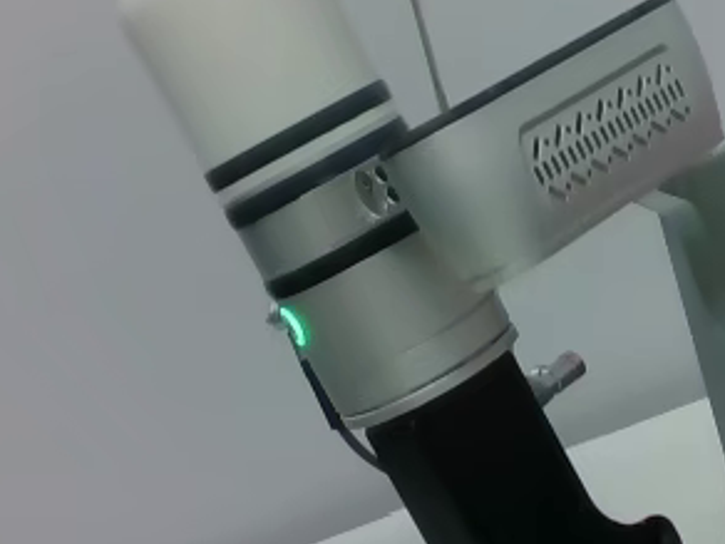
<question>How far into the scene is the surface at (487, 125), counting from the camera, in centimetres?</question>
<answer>Around 40.2 cm.</answer>
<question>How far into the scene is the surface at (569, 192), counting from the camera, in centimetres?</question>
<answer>Around 41.1 cm.</answer>
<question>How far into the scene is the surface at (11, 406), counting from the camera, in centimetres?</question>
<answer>Around 81.1 cm.</answer>
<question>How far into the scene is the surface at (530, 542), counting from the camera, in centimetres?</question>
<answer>Around 44.8 cm.</answer>
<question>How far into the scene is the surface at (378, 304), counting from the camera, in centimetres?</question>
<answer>Around 43.5 cm.</answer>
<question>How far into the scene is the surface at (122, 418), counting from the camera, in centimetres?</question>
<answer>Around 82.2 cm.</answer>
